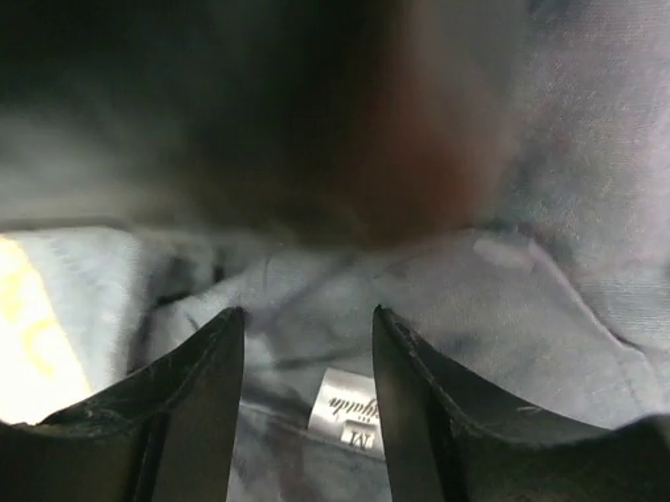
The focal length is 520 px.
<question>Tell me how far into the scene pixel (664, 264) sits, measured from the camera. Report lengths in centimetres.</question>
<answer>12.9 centimetres.</answer>
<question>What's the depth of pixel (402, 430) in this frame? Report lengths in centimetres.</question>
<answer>10.0 centimetres.</answer>
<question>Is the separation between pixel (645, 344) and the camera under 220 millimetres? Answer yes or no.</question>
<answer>Yes.</answer>
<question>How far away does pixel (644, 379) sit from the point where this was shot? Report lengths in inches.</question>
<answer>5.3 inches.</answer>
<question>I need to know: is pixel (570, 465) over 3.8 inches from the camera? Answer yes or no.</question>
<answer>No.</answer>
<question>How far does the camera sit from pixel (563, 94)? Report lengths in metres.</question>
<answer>0.124 metres.</answer>
